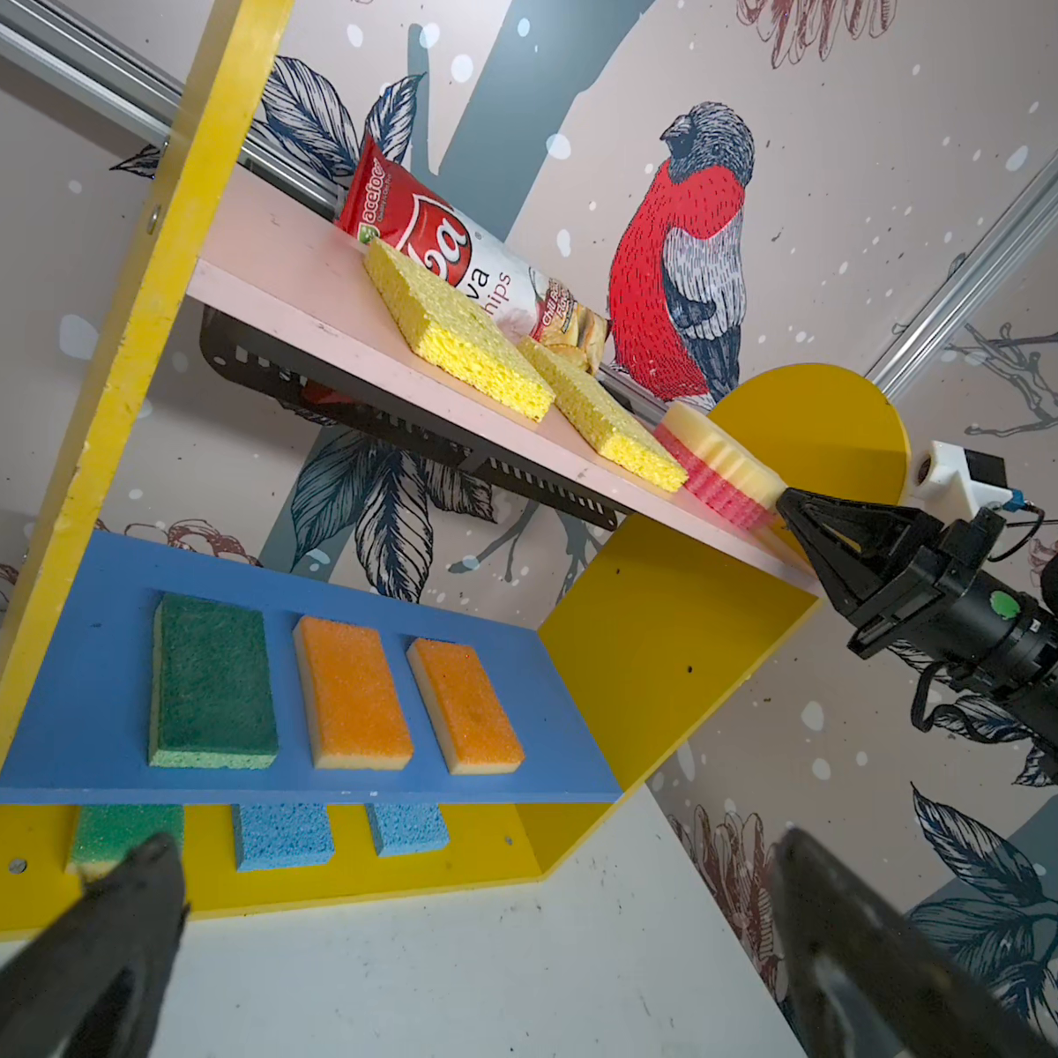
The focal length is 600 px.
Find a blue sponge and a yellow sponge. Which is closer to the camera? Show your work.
Blue sponge: pixel (279, 831), depth ≈ 47.7 cm
Yellow sponge: pixel (444, 324), depth ≈ 25.6 cm
Comparison: 25.6 < 47.7
Closer: yellow sponge
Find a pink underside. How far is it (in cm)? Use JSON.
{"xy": [738, 509], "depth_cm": 40.6}
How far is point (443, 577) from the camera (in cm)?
75.6
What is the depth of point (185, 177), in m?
0.174
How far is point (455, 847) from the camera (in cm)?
58.2
